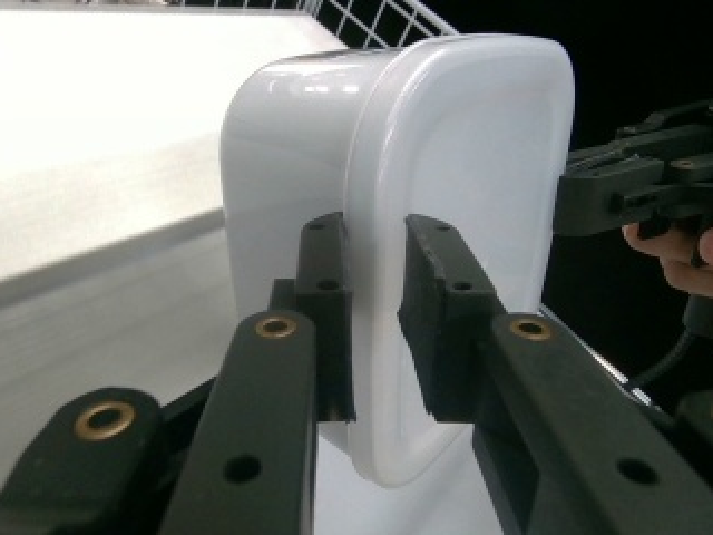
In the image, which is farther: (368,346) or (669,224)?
(669,224)

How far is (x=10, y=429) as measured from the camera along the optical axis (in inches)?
10.79

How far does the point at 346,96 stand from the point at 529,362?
8.8cm

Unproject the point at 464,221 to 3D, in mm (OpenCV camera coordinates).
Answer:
(39, -16, 176)

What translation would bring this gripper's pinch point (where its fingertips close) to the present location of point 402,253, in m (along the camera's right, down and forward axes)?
(0.010, 0.001, 0.016)

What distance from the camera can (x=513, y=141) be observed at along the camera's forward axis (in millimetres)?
174

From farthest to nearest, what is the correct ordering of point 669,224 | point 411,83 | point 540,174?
point 669,224 → point 540,174 → point 411,83

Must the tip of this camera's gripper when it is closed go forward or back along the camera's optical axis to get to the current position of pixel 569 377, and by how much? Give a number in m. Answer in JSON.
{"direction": "back", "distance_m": 0.044}

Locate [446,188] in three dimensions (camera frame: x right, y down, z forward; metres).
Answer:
(0.029, -0.025, 0.155)

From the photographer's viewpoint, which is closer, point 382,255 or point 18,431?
point 382,255

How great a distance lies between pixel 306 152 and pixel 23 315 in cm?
28.4

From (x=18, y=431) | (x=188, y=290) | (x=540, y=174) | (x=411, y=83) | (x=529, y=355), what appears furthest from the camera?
(x=188, y=290)

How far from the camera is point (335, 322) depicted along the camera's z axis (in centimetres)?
8.2

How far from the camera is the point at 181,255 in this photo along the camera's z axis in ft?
1.322

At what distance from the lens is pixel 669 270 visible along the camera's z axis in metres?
0.250

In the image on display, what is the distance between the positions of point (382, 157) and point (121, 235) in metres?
0.324

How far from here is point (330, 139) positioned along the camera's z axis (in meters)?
0.127

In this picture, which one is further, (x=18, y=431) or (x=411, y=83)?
(x=18, y=431)

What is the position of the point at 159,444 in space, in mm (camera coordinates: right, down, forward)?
(-24, 22, 58)

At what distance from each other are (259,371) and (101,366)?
0.995 feet

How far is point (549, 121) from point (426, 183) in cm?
7.3

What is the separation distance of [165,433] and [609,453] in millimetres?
52

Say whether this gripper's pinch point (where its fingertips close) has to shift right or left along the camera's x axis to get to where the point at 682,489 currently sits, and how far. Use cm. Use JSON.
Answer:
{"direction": "right", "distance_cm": 3.0}

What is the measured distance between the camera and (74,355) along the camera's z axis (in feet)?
1.034

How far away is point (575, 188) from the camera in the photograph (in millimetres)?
193

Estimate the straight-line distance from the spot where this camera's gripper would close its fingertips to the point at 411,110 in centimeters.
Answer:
3.5

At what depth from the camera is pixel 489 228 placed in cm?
18.5
